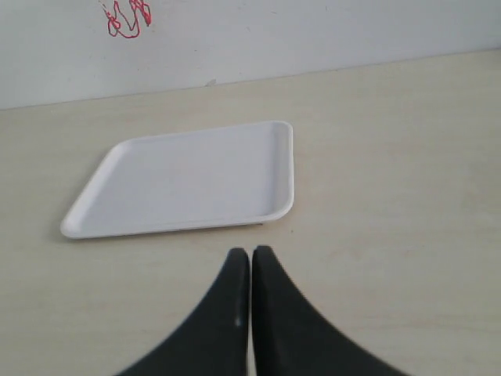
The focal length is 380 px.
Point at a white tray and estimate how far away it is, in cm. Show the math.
Pixel: (221, 176)
Endpoints: (84, 189), (293, 169)
Apparent span = √((293 - 84)² + (189 - 169)²) = 210 px
Actual span ≈ 26.3 cm
Distance from the camera = focal length · actual span / apparent span = 380 · 26.3 / 210 = 47.6 cm
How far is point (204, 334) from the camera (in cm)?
7.1
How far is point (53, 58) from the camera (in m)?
0.719
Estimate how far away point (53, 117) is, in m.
0.727
